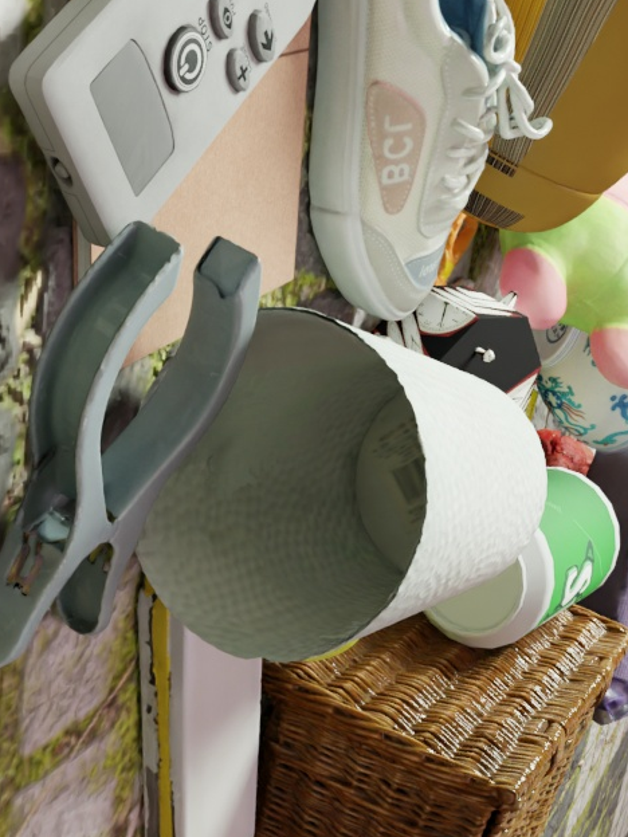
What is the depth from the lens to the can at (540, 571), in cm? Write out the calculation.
Opposite edges: (601, 488), (466, 646)
Actual size across the line of sight ≈ 12.4 cm
Apparent size = sqrt((601 - 466)^2 + (646 - 488)^2) = 208 px
Focal length ≈ 1230 px
Depth = focal length * actual size / apparent size = 1230 * 12.4 / 208 = 73.3 cm
